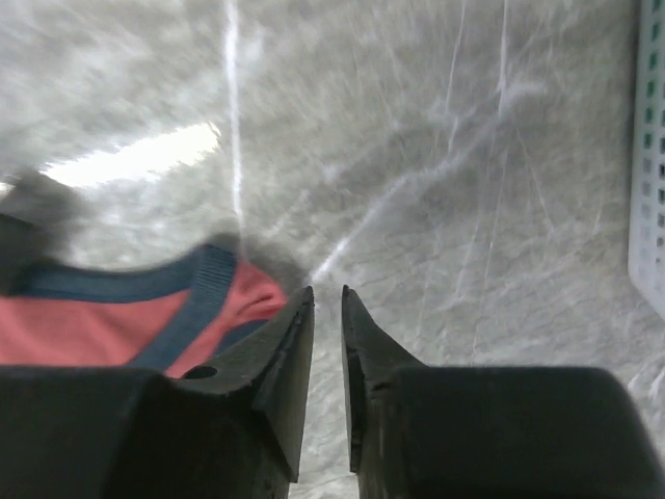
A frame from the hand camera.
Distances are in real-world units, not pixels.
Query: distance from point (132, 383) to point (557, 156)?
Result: ~8 inches
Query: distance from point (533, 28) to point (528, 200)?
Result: ~3 inches
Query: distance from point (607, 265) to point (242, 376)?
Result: ~8 inches
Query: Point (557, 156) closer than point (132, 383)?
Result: No.
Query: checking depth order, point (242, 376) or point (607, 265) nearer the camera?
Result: Point (242, 376).
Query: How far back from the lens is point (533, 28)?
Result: Roughly 7 inches.
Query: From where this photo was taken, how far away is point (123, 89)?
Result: Looks like 7 inches.
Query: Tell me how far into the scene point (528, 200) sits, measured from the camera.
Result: Roughly 8 inches from the viewpoint.
